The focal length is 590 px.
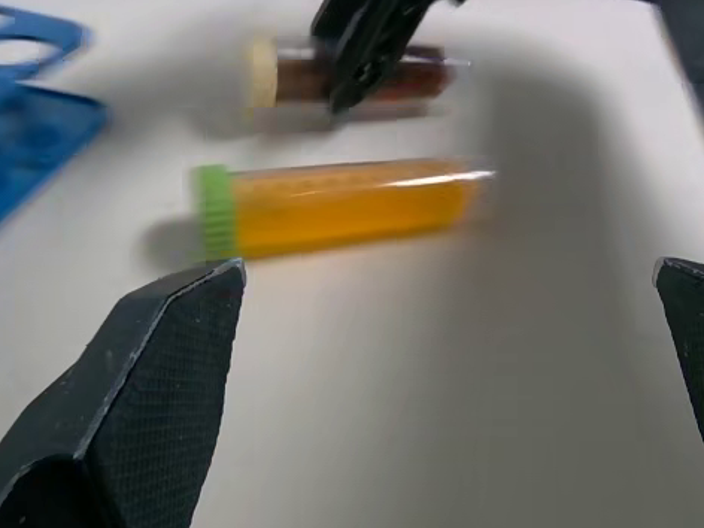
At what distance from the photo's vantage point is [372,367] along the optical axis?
19.0 cm

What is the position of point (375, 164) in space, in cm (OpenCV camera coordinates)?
(0.9, -3.9, 22.9)

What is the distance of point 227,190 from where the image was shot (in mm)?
204

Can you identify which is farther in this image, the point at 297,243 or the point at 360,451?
the point at 297,243

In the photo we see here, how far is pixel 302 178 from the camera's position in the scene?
0.217 m

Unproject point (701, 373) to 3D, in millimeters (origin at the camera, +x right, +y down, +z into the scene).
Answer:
(52, 16, 85)

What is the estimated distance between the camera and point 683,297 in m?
0.090

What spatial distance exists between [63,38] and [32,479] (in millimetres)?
241

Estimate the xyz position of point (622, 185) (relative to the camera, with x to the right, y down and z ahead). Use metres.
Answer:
(0.132, -0.038, 0.279)

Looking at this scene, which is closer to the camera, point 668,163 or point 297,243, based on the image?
point 297,243

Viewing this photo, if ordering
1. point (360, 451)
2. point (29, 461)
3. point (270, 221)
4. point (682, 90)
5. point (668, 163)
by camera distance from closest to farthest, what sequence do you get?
1. point (29, 461)
2. point (360, 451)
3. point (270, 221)
4. point (668, 163)
5. point (682, 90)

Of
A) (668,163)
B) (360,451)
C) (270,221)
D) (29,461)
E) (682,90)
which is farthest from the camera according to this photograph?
(682,90)

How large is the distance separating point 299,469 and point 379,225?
99 millimetres

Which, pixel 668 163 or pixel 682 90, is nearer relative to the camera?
pixel 668 163

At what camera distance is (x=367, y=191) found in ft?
0.726

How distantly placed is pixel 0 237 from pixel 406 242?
149mm

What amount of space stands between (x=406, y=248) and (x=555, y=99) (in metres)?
0.173

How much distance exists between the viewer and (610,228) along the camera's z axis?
25.2 cm

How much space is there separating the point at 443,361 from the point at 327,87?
146 millimetres

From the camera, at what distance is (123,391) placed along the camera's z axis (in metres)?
0.063

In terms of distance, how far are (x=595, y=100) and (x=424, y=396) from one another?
0.812 feet

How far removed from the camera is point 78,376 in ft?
0.215

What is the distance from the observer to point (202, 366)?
83 mm
